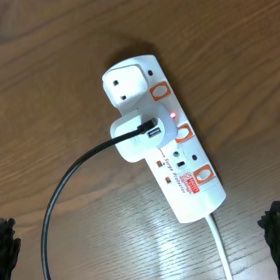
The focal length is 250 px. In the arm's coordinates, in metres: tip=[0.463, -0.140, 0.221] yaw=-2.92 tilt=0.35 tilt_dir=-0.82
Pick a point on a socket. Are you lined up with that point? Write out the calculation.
Socket: pixel (171, 148)
Going straight down, the gripper lands at: (161, 150)
Offset right in the image ~ 0.009 m
Offset up in the image ~ -0.001 m
Image right, in the arm's axes = (cos(yaw), sin(yaw)) = (cos(-2.92), sin(-2.92)) = (-0.976, -0.220)
Image up, in the arm's axes = (-sin(yaw), cos(yaw)) = (0.220, -0.976)
Move = offset right * image right + offset up * image up = 0.009 * (-0.976, -0.220) + (-0.001) * (0.220, -0.976) = (-0.009, -0.001) m
New position = tip + move = (0.463, -0.140) + (-0.009, -0.001) = (0.454, -0.141) m
Distance to move = sqrt((-0.009)**2 + (-0.001)**2) = 0.009 m
Lined up (within 0.02 m)? 0.009 < 0.02, so yes
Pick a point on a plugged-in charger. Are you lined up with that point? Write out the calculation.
Plugged-in charger: pixel (131, 141)
Going straight down, the gripper lands at: (161, 150)
Offset right in the image ~ -0.033 m
Offset up in the image ~ 0.010 m
Image right, in the arm's axes = (cos(yaw), sin(yaw)) = (cos(-2.92), sin(-2.92)) = (-0.976, -0.220)
Image up, in the arm's axes = (-sin(yaw), cos(yaw)) = (0.220, -0.976)
Move = offset right * image right + offset up * image up = -0.033 * (-0.976, -0.220) + 0.010 * (0.220, -0.976) = (0.034, -0.002) m
New position = tip + move = (0.463, -0.140) + (0.034, -0.002) = (0.497, -0.142) m
Distance to move = sqrt(0.034**2 + (-0.002)**2) = 0.034 m
Lined up (within 0.02 m)? 0.034 >= 0.02, so no
